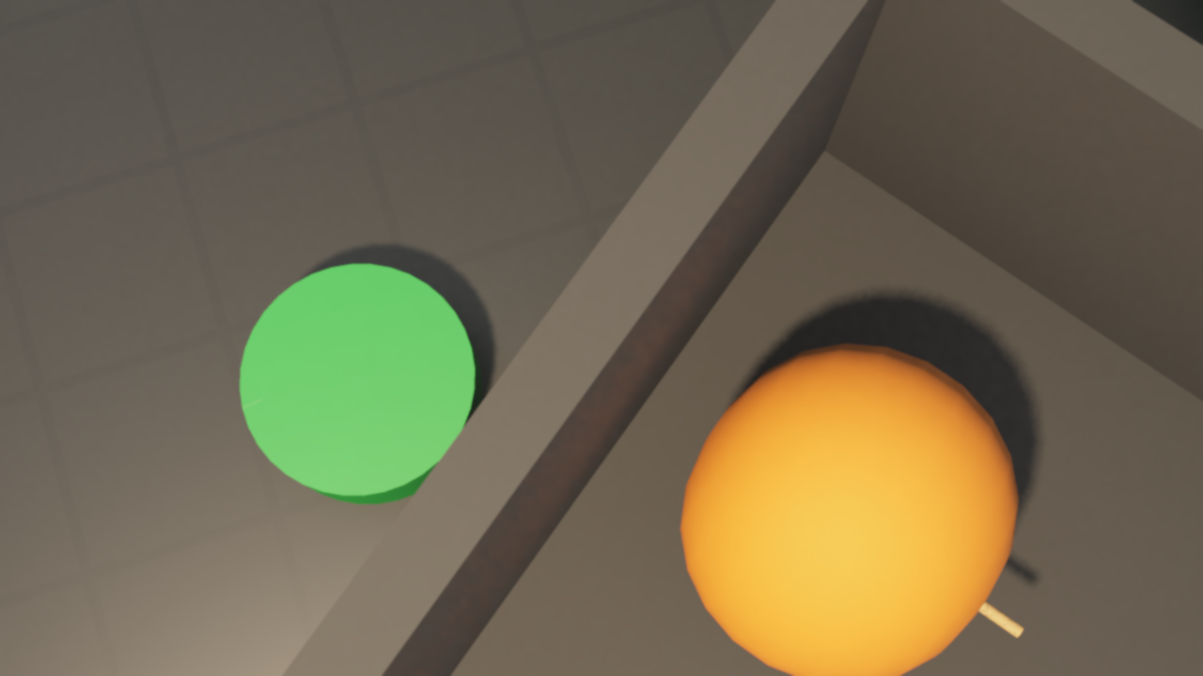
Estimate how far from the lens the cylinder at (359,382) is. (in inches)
14.4

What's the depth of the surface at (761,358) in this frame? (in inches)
15.2

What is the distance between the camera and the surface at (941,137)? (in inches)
13.5

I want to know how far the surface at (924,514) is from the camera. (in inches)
12.1

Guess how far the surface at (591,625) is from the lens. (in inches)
14.7

